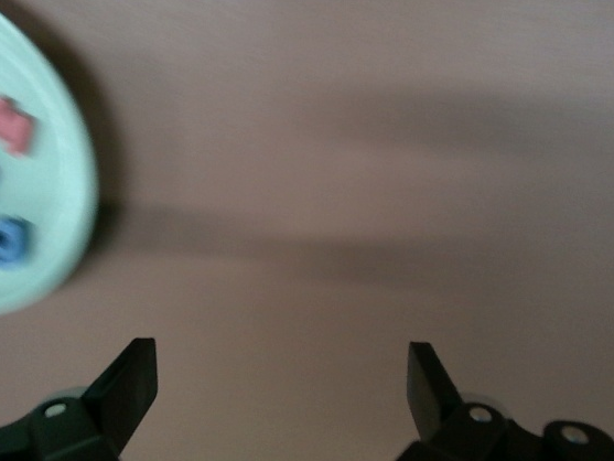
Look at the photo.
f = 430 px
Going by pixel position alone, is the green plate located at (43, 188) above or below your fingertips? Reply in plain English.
In the picture, the green plate located at (43, 188) is above the fingertips.

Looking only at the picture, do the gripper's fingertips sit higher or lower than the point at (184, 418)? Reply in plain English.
In the picture, the gripper's fingertips appear higher than the point at (184, 418).

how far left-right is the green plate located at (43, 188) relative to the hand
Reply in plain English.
Measured left/right from the fingertips, the green plate sits 0.15 m left.

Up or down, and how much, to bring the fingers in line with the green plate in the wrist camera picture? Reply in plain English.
The up/down offset of the green plate from the tool axis, in the gripper frame, is 0.06 m up.

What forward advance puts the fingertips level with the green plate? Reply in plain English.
The remaining forward travel before the fingers are even with the green plate is 0.09 m.

